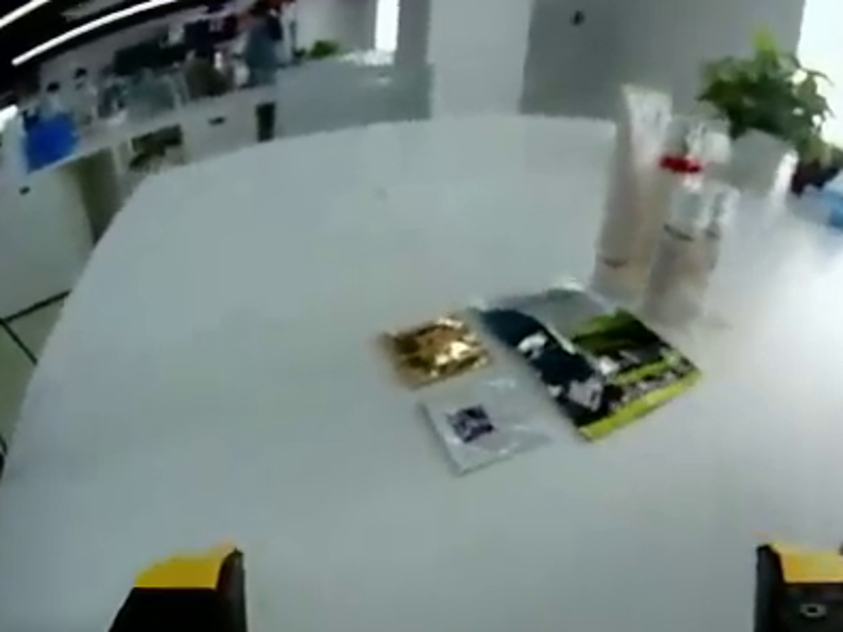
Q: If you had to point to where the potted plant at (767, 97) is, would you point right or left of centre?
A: Right
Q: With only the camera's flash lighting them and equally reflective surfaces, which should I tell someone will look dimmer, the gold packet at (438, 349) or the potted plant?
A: The potted plant
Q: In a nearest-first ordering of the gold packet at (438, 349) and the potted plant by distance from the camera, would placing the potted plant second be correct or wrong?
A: Correct
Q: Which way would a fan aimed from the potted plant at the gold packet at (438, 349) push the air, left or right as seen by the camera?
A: Left
